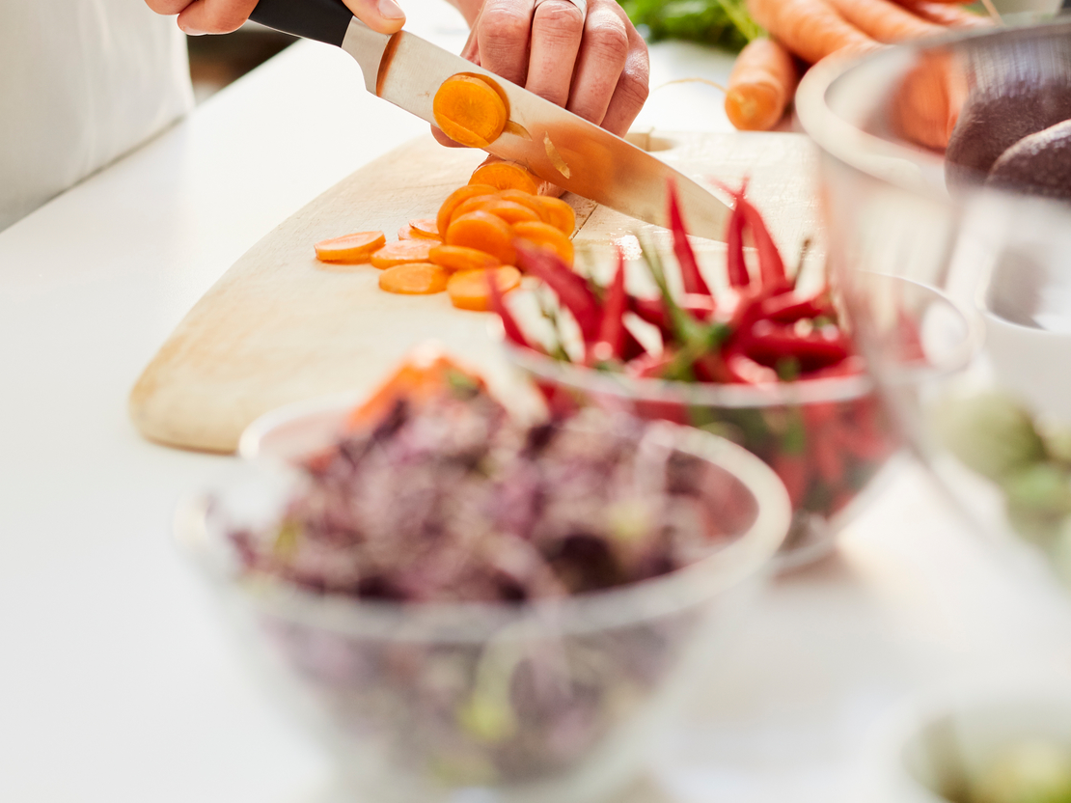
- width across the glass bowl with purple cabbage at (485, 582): 5.4 inches.
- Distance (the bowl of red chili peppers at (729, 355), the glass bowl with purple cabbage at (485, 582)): 6.3 inches.
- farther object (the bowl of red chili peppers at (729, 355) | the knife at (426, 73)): The knife.
